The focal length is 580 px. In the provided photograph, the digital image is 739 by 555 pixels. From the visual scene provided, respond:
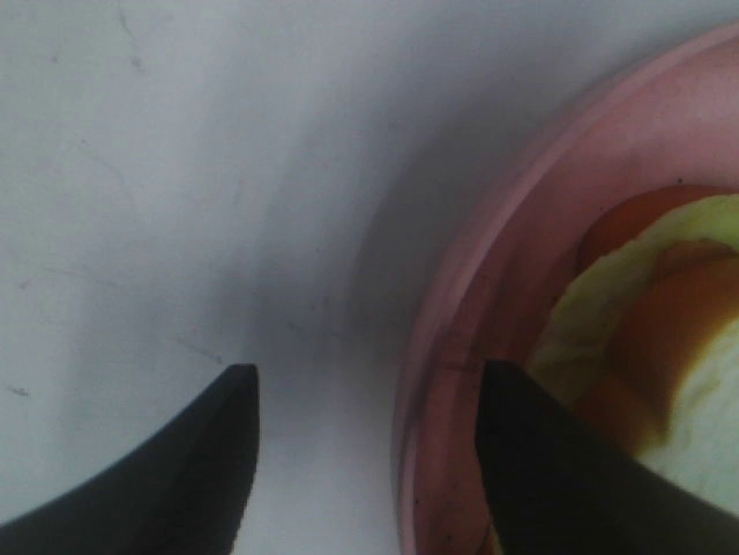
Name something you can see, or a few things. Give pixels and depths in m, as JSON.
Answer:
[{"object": "plate", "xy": [462, 325], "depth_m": 0.132}]

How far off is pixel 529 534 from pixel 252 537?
0.092 m

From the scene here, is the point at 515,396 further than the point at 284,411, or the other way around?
the point at 284,411

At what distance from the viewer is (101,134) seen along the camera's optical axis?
127mm

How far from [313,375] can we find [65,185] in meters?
0.074

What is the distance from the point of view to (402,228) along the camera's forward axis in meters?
0.149

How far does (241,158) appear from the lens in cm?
13.6

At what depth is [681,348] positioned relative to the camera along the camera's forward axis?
0.105m

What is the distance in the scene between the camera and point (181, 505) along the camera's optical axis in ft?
0.241

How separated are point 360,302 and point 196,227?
45 millimetres

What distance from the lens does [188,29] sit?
0.416 feet

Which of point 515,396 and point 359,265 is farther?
point 359,265

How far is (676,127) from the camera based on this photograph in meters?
0.128

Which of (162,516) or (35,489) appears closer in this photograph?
(162,516)

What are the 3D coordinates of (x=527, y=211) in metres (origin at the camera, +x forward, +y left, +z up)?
(0.128, -0.035, 0.010)

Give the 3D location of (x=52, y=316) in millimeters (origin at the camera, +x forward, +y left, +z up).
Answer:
(133, 72, -14)

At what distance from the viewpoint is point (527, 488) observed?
0.312 feet

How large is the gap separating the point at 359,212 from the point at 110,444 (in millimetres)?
84
